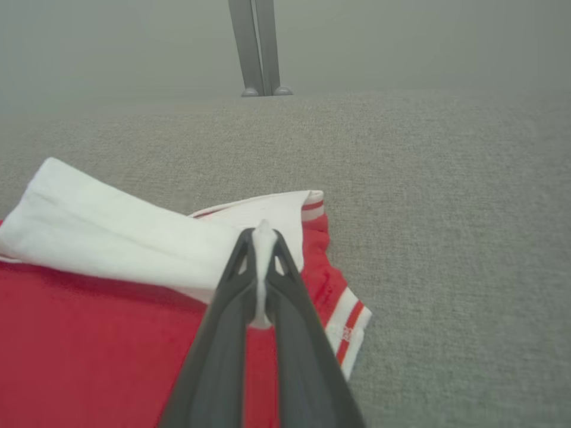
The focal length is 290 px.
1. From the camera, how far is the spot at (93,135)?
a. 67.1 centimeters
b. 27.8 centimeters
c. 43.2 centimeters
b
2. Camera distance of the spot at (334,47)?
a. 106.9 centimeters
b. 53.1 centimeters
b
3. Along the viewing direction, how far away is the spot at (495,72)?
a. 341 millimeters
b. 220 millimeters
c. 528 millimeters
c
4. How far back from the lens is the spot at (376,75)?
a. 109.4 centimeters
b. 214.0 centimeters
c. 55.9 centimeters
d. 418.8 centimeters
c
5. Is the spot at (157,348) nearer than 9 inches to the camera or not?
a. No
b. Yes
b
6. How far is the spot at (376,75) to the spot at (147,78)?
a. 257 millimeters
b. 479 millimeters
b
